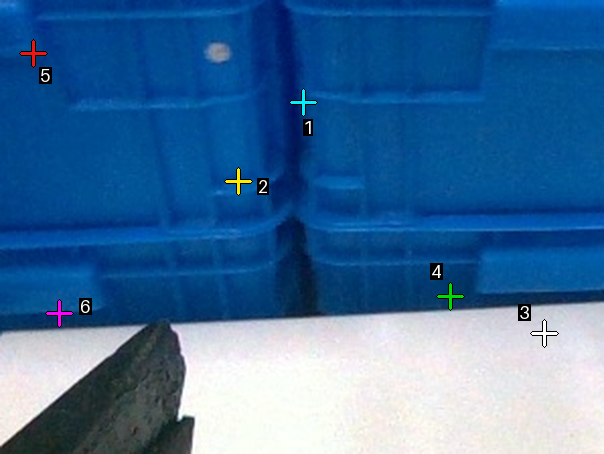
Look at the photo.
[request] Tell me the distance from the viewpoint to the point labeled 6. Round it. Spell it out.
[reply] fifty-one centimetres
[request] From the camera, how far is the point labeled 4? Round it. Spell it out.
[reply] fifty centimetres
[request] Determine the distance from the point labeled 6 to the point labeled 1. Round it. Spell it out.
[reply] nineteen centimetres
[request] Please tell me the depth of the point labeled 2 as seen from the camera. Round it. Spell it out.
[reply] forty-six centimetres
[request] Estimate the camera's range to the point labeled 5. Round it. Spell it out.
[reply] forty-one centimetres
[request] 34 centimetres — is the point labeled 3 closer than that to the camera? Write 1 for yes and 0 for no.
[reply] 0
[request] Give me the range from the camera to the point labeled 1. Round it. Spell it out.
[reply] forty-five centimetres
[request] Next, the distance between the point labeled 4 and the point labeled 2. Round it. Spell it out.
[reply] fifteen centimetres
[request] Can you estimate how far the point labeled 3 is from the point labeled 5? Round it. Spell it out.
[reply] thirty centimetres
